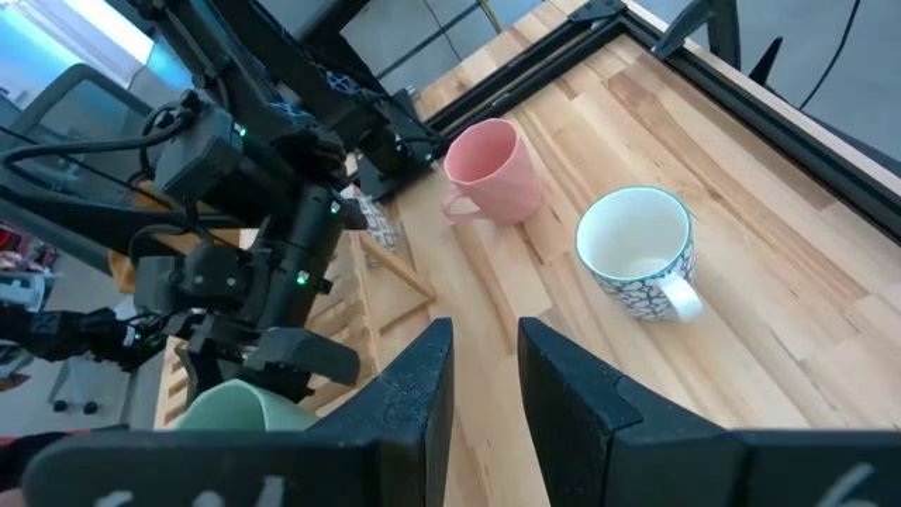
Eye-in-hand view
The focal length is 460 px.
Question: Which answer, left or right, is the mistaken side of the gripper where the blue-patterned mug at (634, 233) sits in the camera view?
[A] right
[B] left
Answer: B

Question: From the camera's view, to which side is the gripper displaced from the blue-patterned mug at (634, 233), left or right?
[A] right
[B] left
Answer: B

